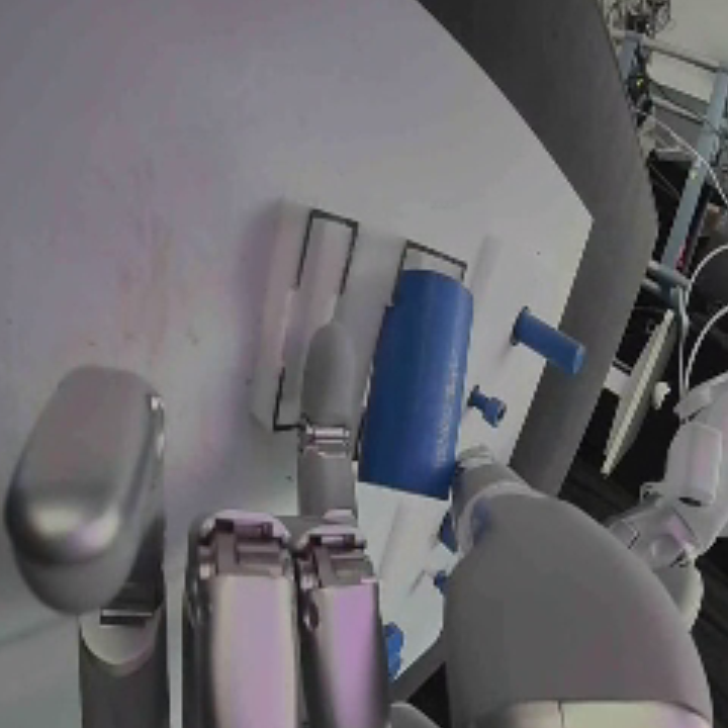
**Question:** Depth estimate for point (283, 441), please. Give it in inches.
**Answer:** about 5.9 in

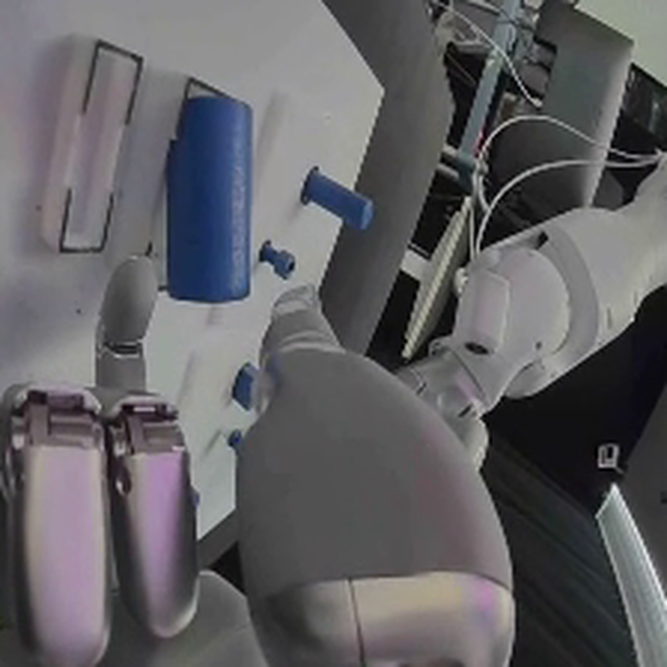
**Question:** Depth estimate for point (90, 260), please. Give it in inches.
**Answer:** about 5.2 in

